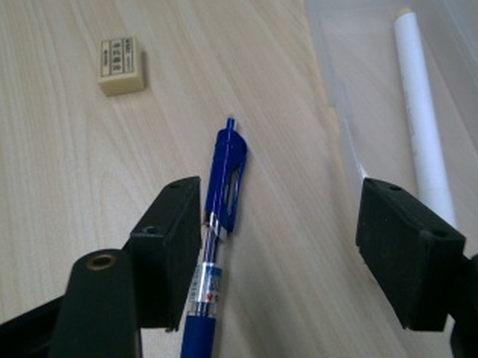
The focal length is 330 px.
The eraser located at (x=121, y=65) less wide than 0.9cm? no
Give me the depth of the blue pen located at (x=230, y=148). approx. 15.8cm
I want to know how far the eraser located at (x=121, y=65) is from the camera. approx. 18.0cm
